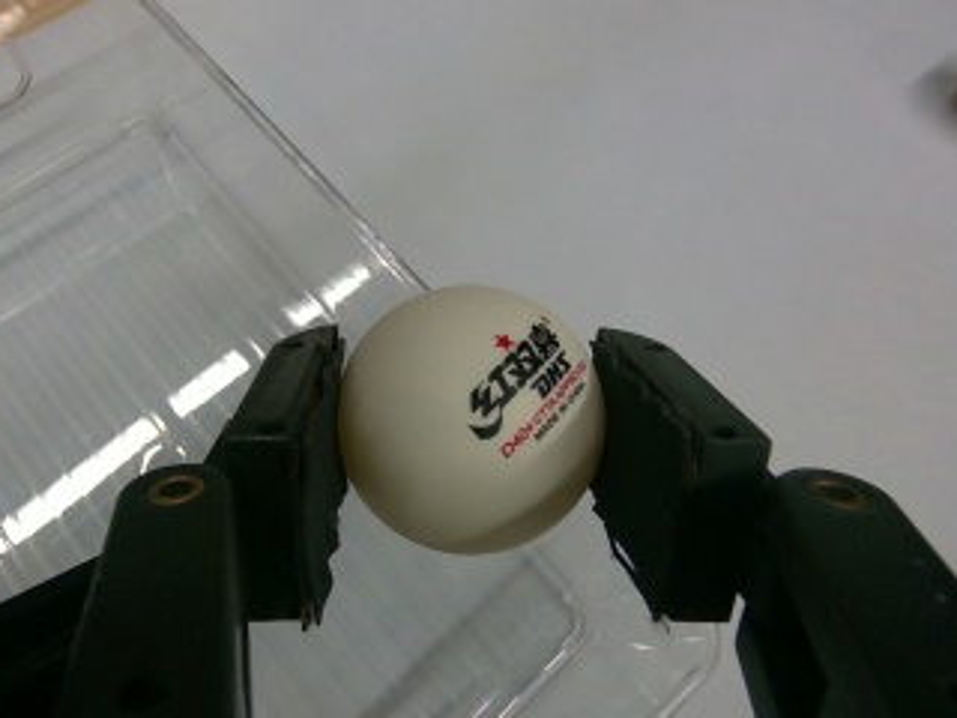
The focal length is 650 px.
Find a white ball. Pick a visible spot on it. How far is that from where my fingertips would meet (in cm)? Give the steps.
Where the fingertips would meet: at (462, 402), depth ≈ 11.4 cm
White ball: at (471, 387), depth ≈ 8.1 cm
Forward = object depth − fingertip depth = 8.1 − 11.4 = -3.3 cm
Right of the fingertips ≈ -0.2 cm
Down from the fingertips ≈ -0.4 cm
Straight-line distance = √(forward² + right² + down²) = √((-3.3)² + (-0.2)² + (-0.4)²) = 3.3 cm
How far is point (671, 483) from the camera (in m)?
0.075
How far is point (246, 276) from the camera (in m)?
0.239
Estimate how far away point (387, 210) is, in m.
0.253
